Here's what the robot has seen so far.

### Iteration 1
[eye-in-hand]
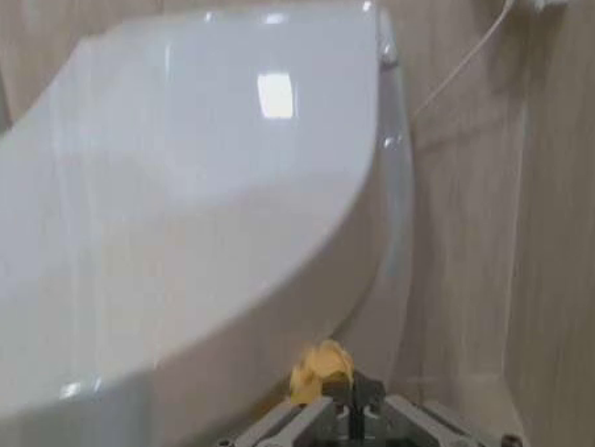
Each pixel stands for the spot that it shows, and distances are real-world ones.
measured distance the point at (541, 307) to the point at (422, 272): 8.3 inches
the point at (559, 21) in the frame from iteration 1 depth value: 24.9 inches
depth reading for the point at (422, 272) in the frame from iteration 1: 30.9 inches

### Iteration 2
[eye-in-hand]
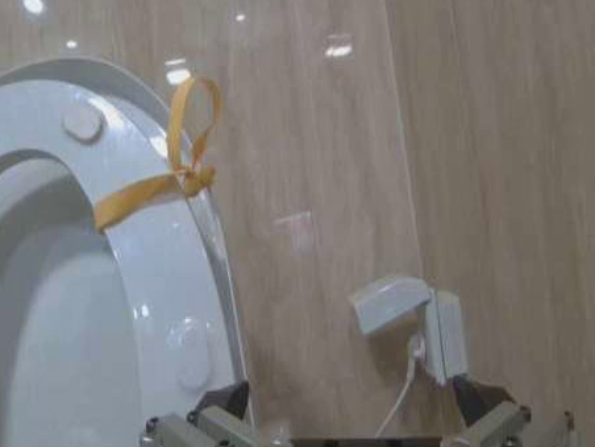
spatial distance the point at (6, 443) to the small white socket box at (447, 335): 21.2 inches
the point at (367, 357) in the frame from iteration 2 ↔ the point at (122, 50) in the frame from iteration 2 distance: 22.3 inches
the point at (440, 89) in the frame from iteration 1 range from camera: 29.2 inches
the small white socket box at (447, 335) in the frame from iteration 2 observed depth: 23.6 inches
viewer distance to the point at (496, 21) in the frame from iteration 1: 27.8 inches
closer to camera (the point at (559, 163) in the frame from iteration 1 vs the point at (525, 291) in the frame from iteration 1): the point at (559, 163) in the frame from iteration 1
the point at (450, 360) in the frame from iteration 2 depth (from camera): 23.4 inches
